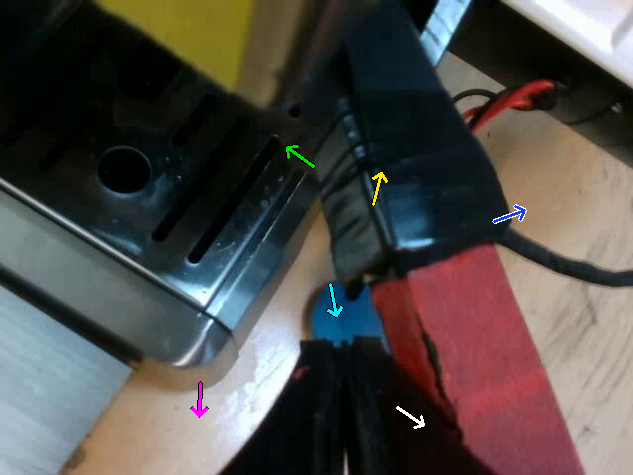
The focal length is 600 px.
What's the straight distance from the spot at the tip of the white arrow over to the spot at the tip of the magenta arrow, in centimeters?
20.5
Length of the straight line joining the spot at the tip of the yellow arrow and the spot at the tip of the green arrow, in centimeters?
15.8
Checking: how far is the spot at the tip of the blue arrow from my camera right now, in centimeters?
35.9
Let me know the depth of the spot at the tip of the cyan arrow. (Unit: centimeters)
28.5
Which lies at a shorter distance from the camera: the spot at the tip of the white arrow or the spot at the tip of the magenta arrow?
spot at the tip of the white arrow
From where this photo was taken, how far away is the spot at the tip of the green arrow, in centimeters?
25.6
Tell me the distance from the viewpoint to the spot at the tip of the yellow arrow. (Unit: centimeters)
10.3
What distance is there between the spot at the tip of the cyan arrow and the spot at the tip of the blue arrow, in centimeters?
14.6
